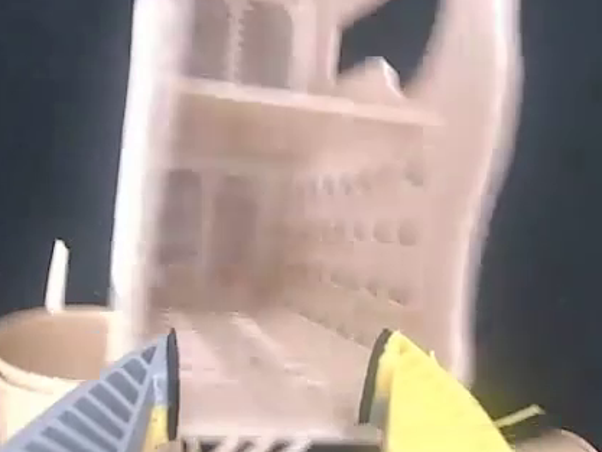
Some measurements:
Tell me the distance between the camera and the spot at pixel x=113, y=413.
Approximately 10.4 cm
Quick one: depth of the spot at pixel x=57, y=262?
Approximately 27.3 cm
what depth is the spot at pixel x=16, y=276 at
Approximately 26.8 cm
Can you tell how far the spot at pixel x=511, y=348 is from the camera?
Approximately 35.4 cm
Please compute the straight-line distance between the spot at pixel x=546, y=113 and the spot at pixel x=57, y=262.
Approximately 25.5 cm
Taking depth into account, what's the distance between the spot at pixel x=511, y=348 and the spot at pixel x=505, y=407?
Approximately 3.1 cm
